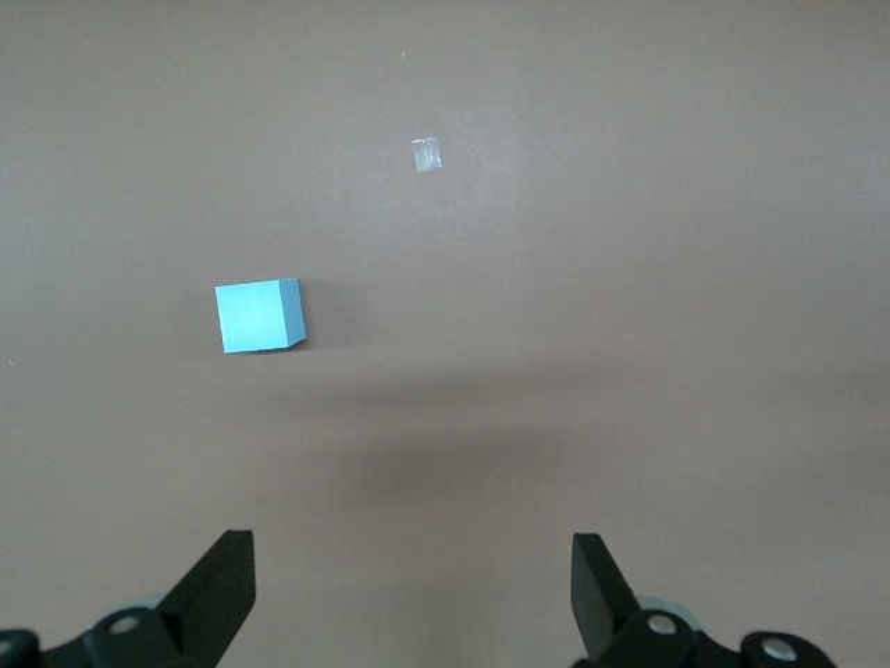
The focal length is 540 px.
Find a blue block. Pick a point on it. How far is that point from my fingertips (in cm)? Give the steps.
Where the fingertips would meet: pixel (415, 543), depth ≈ 16.4 cm
Blue block: pixel (260, 313), depth ≈ 48.8 cm
Ahead = object depth − fingertip depth = 48.8 − 16.4 = 32.4 cm
Right of the fingertips ≈ -16.1 cm
Down from the fingertips ≈ -8.6 cm
Distance = √(ahead² + right² + down²) = √(32.4² + (-16.1)² + (-8.6)²) = 37.2 cm
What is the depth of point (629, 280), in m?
0.54
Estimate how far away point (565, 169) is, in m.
0.52
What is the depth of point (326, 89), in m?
0.51
